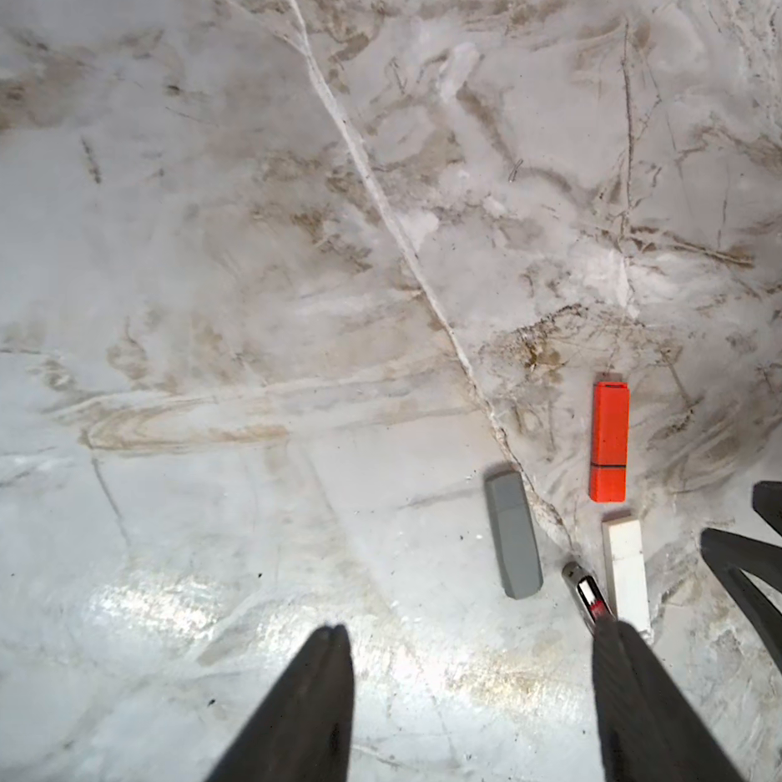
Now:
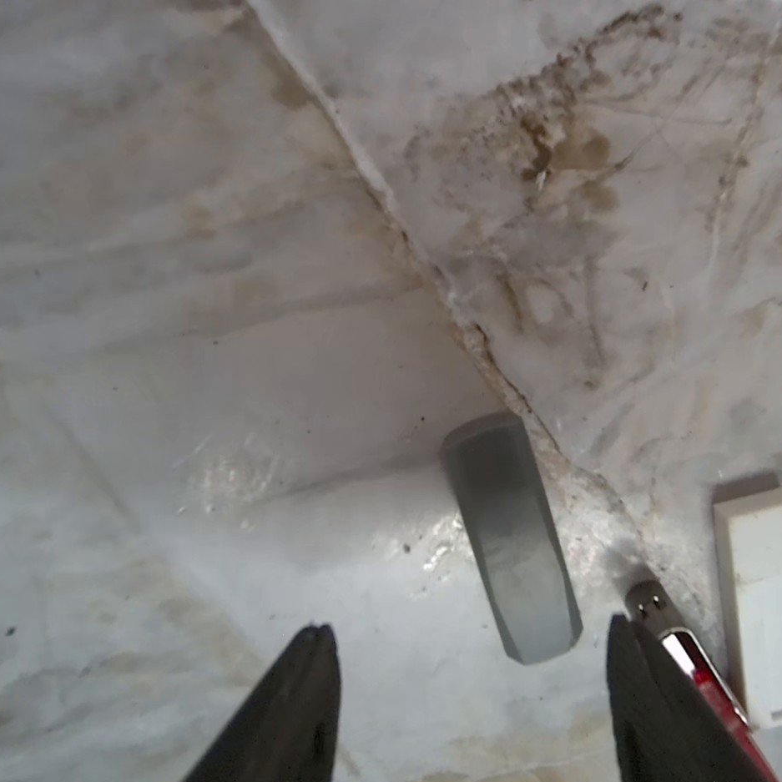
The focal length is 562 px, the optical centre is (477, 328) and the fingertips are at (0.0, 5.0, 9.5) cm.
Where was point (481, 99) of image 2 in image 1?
[510, 333]
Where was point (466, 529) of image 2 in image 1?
[491, 529]
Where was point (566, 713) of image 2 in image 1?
[531, 638]
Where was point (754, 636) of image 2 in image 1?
[621, 589]
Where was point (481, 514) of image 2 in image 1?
[499, 521]
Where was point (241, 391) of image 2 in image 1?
[395, 452]
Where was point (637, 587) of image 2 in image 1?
[567, 564]
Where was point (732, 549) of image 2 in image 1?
[610, 543]
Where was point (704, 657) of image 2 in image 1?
[599, 592]
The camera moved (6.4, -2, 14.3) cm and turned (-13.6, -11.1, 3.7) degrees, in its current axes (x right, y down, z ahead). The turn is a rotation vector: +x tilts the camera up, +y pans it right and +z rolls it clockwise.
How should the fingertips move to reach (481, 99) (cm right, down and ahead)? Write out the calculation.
Same point in image 1: (510, 333)
Lens distortion: small
Corrected for the turn = (510, 333) rotated by (13.6, 11.1, -3.7) degrees = (621, 189)
Disparity in x = 621 - 481 = 140 px
Pixels from centre = 621 - 477 = 144 px
Depth = (focal length × move right - pixels from centre × move ahead) / disparity = (562 × 6.4 - 144 × 14.3) / 140 = (3596.8 - 2059.2) / 140 = 1537.6 / 140 = 11.0 cm
Right of the camera ≈ 0.1 cm
Down from the camera ≈ -4.2 cm
From the fingertips = (right, down, depth) - fingertips = (0.1, -4.2, 11.0) - (0.0, 5.0, 9.5) = (0.1, -9.2, 1.5) cm
Between the fingers? no
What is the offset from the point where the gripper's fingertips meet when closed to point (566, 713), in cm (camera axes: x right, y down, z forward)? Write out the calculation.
Same point in image 1: (531, 638)
Lens distortion: small
Corrected for the turn = (531, 638) rotated by (13.6, 11.1, -3.7) degrees = (649, 483)
Disparity in y = 483 - 713 = -230 px
Pixels from centre = 483 - 328 = 155 px
Depth = (focal length × move down - pixels from centre × move ahead) / disparity = (562 × (-2) - 155 × 14.3) / (-230) = (-1124 - 2216.5) / (-230) = -3340.5 / (-230) = 14.5 cm
Right of the camera ≈ 2.3 cm
Down from the camera ≈ 9.3 cm
From the fingertips = (right, down, depth) - fingertips = (2.3, 9.3, 14.5) - (0.0, 5.0, 9.5) = (2.3, 4.3, 5.0) cm
Between the fingers? no
